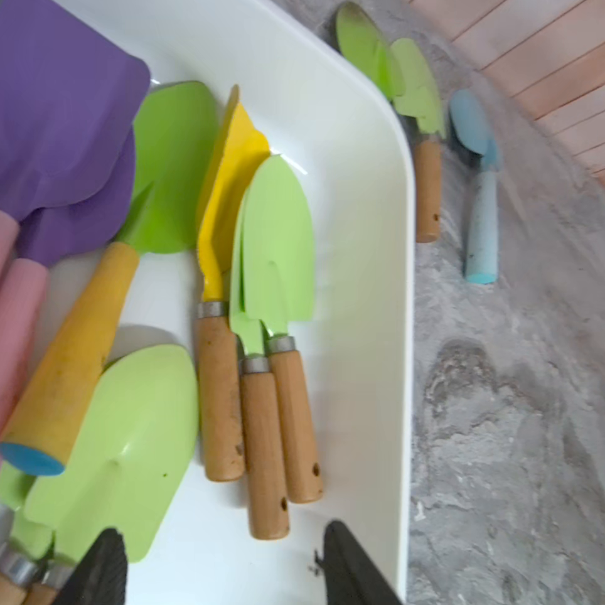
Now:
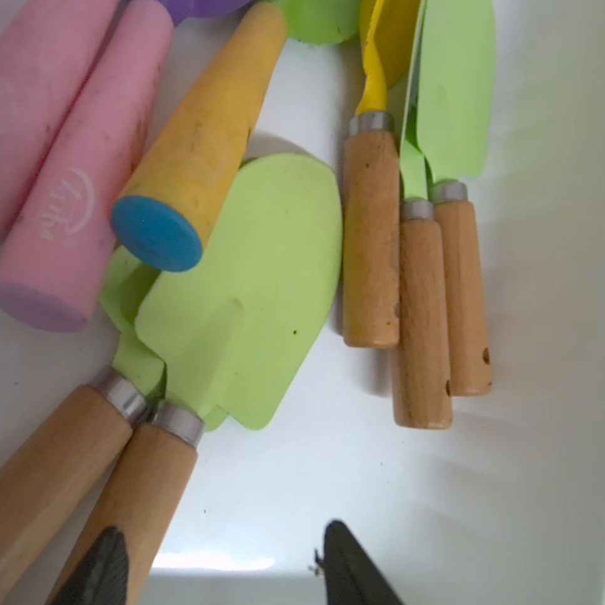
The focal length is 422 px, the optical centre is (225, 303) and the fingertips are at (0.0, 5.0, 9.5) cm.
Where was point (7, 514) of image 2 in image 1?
out of view
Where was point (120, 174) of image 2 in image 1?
[3, 410]
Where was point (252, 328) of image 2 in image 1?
[129, 480]
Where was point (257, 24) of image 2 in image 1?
[111, 266]
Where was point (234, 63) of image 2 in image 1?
[89, 310]
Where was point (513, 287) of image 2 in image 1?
[335, 410]
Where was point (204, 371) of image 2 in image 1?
[87, 527]
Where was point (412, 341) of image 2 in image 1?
[255, 470]
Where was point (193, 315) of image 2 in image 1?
[75, 484]
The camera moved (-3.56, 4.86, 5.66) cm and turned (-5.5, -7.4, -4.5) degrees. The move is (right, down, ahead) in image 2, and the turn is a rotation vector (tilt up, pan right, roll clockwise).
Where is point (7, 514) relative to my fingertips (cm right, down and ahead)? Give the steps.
Same point in image 1: out of view, so can't triangulate
Depth by eye: about 11.3 cm
Right of the camera: about -5.8 cm
Down from the camera: about 5.3 cm
From the fingertips = (right, down, depth) - fingertips = (-5.8, 5.3, 11.3) - (0.0, 5.0, 9.5) = (-5.8, 0.3, 1.8) cm
Between the fingers? no
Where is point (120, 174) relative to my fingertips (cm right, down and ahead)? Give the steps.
Same point in image 1: (3, 410)
Lens distortion: small, but non-square pixels can throw off triangulation
Depth by eye: about 11.4 cm
Right of the camera: about -2.8 cm
Down from the camera: about -3.3 cm
From the fingertips = (right, down, depth) - fingertips = (-2.8, -3.3, 11.4) - (0.0, 5.0, 9.5) = (-2.8, -8.3, 1.9) cm
Between the fingers? no
